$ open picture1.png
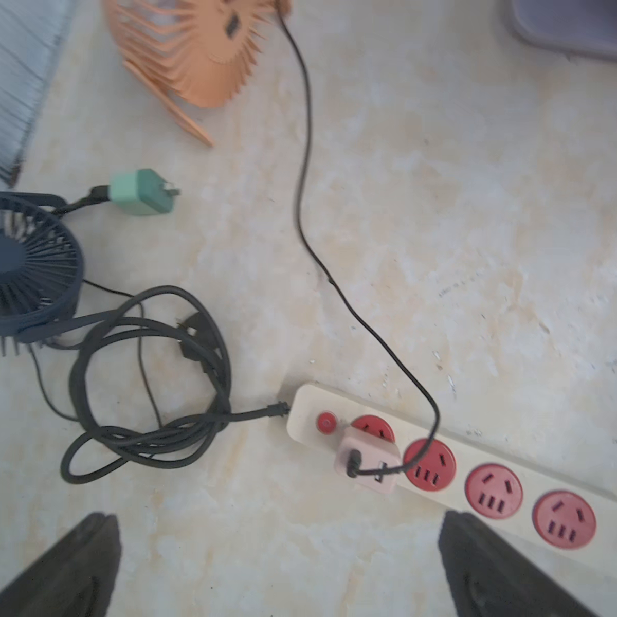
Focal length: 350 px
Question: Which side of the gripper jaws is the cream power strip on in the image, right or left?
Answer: Right

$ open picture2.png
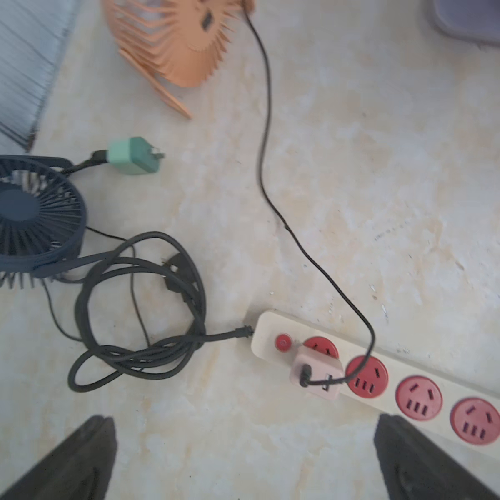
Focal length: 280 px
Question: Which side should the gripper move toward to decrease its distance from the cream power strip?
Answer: Right

